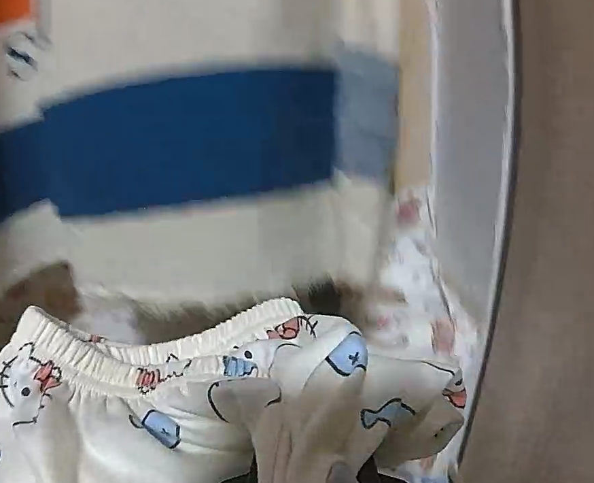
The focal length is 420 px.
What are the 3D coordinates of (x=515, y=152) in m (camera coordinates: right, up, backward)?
(0.143, 0.066, -0.249)

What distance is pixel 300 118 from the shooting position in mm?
195

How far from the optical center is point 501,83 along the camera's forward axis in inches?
9.87

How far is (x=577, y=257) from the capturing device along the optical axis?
19.9 cm

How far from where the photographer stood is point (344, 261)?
215 mm

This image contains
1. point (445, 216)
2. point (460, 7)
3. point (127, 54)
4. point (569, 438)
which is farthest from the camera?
point (445, 216)

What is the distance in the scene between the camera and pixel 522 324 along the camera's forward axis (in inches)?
9.84

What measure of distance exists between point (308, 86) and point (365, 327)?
19.2cm

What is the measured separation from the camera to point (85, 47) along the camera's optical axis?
0.165 meters

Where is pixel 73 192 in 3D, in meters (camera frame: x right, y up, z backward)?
(-0.112, 0.030, -0.190)

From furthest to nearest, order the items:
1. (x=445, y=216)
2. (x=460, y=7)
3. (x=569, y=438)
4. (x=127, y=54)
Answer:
(x=445, y=216) > (x=460, y=7) > (x=569, y=438) > (x=127, y=54)

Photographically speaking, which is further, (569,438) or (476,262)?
(476,262)

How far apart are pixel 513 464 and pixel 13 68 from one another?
461 millimetres

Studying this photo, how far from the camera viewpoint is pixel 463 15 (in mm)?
265

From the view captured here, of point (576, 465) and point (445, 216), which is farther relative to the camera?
point (445, 216)

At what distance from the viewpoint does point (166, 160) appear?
186mm

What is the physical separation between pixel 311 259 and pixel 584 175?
0.160 meters

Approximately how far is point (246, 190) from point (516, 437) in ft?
0.822

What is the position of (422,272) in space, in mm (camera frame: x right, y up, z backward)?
(99, -22, -319)

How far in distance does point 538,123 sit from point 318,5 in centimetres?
14.8

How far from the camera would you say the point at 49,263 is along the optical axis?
0.273 meters

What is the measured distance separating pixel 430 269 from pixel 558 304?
118 millimetres

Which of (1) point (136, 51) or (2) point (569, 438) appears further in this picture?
(2) point (569, 438)
